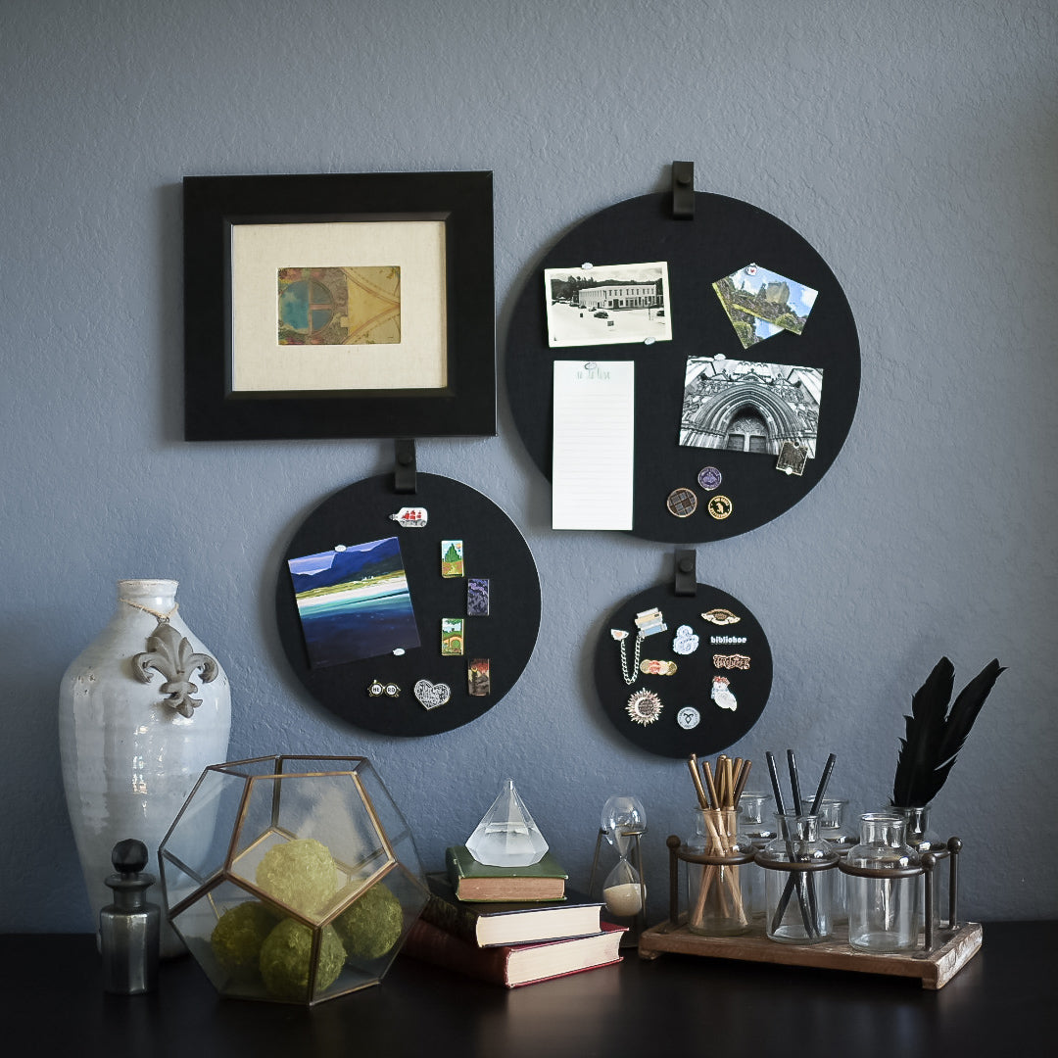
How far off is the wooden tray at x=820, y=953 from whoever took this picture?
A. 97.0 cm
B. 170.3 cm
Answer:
B
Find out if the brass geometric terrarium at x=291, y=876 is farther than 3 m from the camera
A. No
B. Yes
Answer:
A
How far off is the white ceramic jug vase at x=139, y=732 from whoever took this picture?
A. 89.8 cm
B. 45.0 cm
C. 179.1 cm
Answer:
C
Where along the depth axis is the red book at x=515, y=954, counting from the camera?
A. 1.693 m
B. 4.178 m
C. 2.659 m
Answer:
A
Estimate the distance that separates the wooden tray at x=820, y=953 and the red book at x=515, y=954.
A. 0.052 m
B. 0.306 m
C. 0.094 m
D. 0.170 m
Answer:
B
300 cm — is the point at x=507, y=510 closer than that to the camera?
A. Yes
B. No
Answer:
A
